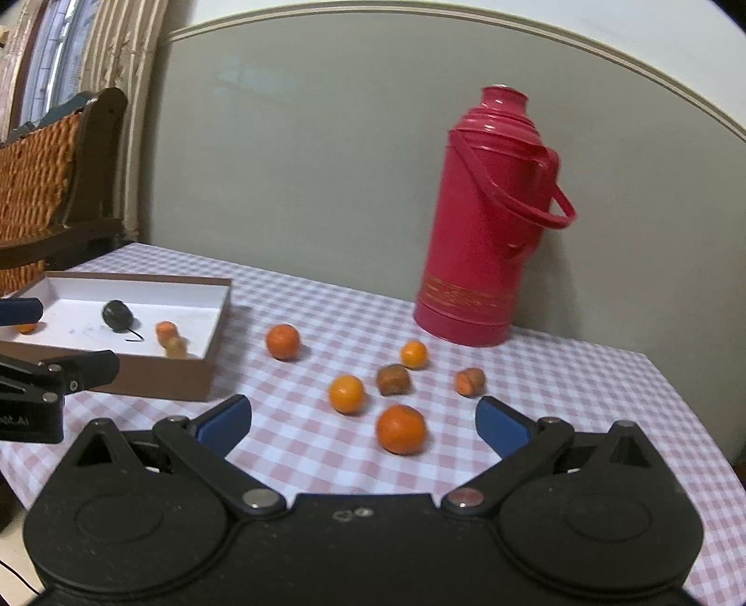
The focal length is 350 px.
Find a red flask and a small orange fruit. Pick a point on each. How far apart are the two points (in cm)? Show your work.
Red flask: at (514, 167), depth ≈ 38.0 cm
Small orange fruit: at (400, 428), depth ≈ 25.8 cm
Offset across the image ≈ 31.7 cm
Depth offset = 38.0 - 25.8 = 12.2 cm
Straight-line distance = sqrt(offset across the image^2 + depth offset^2) = sqrt(31.7^2 + 12.2^2) = 34.0 cm
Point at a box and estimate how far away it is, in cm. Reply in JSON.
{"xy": [71, 327], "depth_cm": 33.3}
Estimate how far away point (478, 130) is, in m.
0.382
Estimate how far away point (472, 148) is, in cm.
38.9
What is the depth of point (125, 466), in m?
0.056
